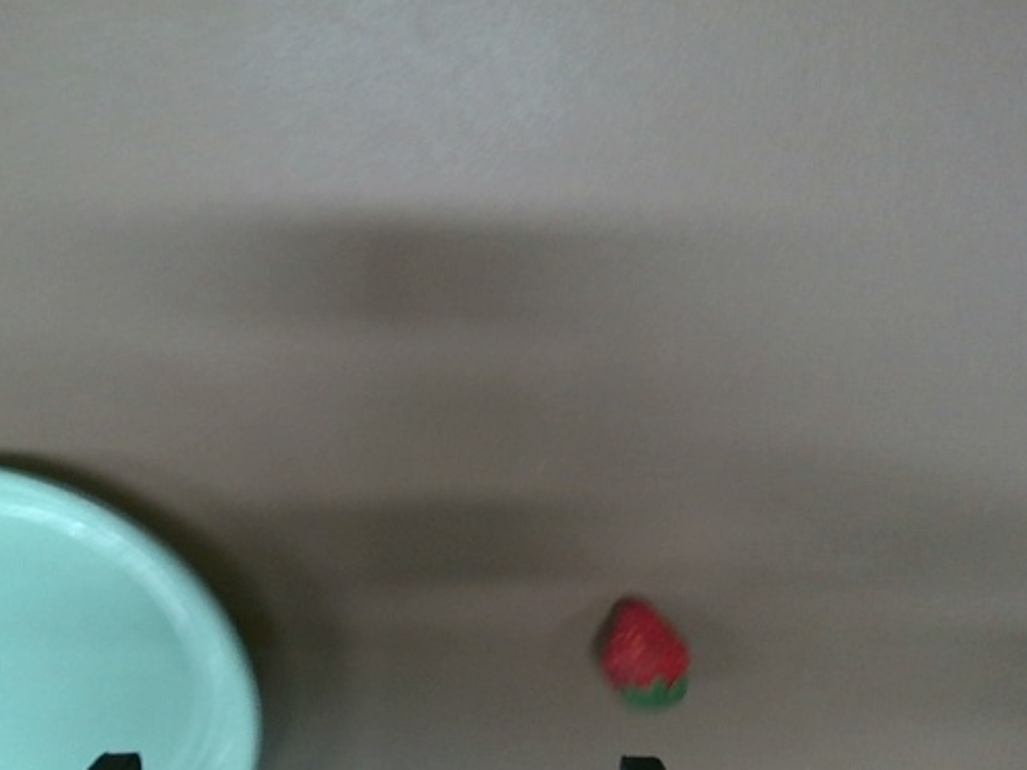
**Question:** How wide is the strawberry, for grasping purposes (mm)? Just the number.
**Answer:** 39

